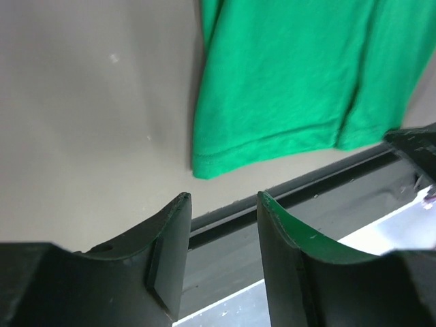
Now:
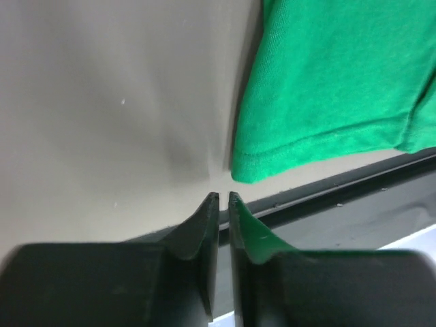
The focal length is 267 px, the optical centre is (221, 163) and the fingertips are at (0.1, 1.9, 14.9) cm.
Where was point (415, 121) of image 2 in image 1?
[348, 126]
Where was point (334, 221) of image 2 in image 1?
[314, 209]
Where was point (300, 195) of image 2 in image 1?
[284, 191]
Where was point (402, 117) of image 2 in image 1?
[332, 123]
